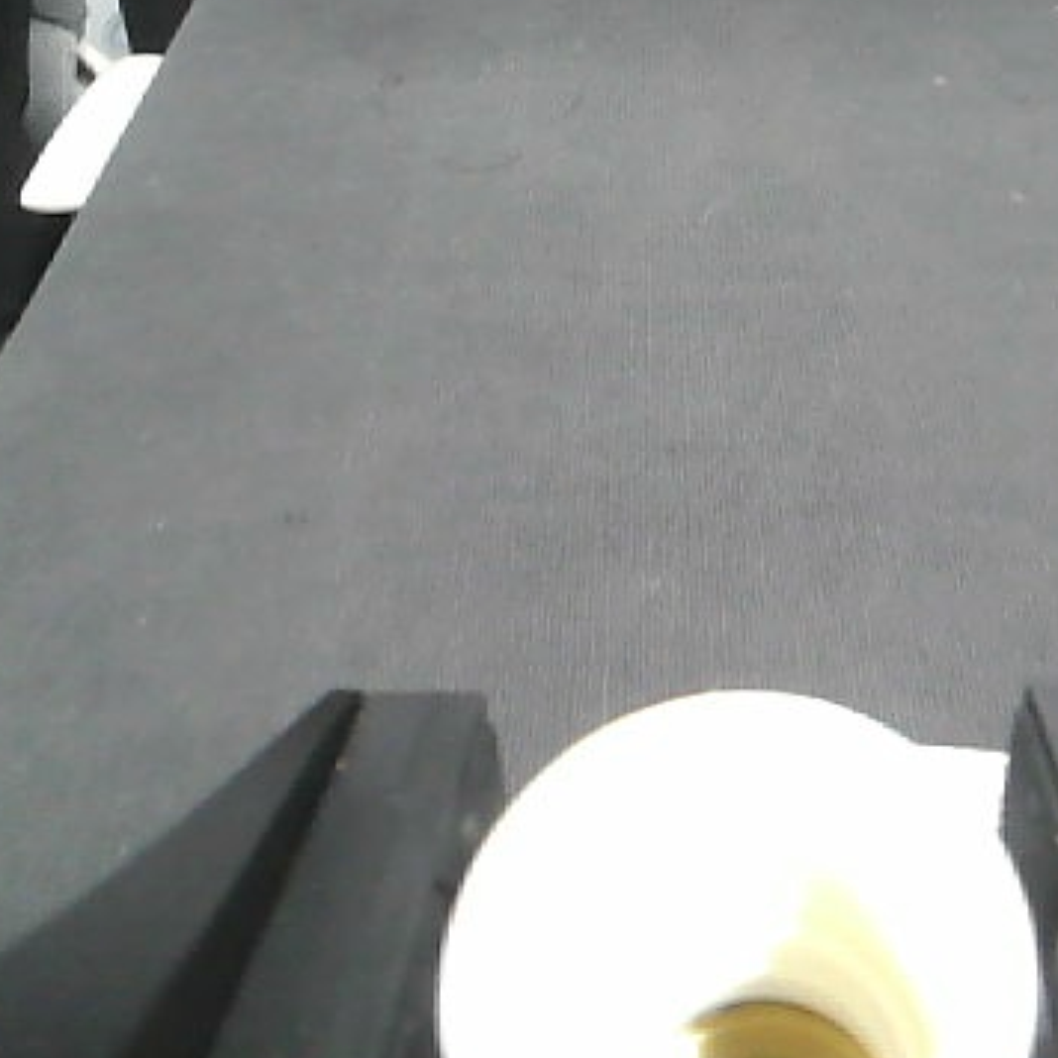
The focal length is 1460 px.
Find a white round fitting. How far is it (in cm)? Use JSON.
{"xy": [741, 919], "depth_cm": 12.4}
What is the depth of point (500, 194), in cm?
67.7
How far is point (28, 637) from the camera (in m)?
0.463
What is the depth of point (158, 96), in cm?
72.6
